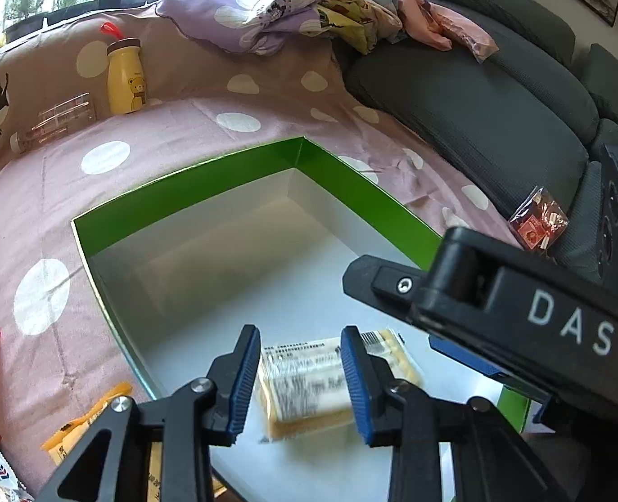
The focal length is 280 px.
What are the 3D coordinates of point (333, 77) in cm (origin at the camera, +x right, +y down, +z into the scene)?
(6.5, -44.9, 60.8)

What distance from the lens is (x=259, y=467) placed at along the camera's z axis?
12.3cm

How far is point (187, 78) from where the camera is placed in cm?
40.0

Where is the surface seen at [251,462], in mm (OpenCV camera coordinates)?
(-33, 123, 124)

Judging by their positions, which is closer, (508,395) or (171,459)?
(171,459)

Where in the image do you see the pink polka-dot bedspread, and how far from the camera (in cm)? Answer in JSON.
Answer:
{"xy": [195, 119], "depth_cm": 34.6}

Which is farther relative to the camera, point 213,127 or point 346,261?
point 213,127

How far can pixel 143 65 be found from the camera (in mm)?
331

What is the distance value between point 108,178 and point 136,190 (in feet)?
0.49

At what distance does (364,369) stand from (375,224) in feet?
0.52

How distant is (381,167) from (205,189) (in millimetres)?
312

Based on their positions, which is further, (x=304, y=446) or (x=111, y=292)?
(x=111, y=292)

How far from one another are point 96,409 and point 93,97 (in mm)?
456

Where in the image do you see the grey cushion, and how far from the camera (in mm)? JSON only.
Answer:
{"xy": [483, 119], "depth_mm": 495}

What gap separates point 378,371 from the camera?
0.08m

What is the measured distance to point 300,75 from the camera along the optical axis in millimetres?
568

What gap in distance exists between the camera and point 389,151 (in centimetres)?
47.0

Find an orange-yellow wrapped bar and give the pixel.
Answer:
(87, 425)

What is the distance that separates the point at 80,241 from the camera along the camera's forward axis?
0.372 feet

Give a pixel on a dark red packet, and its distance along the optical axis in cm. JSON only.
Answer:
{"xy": [538, 221], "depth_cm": 40.8}

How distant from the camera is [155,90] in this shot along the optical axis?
14.72 inches
